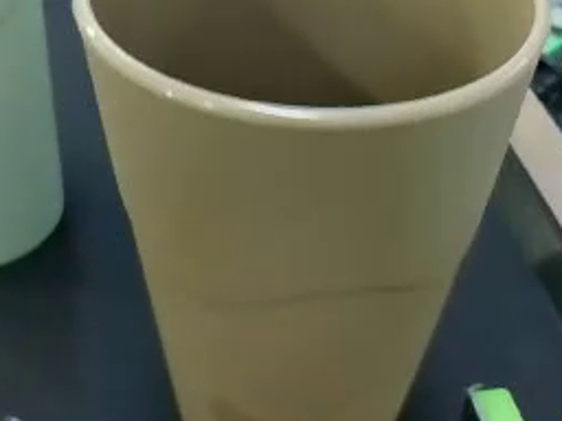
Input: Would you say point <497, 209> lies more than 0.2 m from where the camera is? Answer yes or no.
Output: yes
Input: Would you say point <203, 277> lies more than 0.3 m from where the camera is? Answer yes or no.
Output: no
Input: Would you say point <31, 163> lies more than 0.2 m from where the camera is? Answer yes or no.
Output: yes
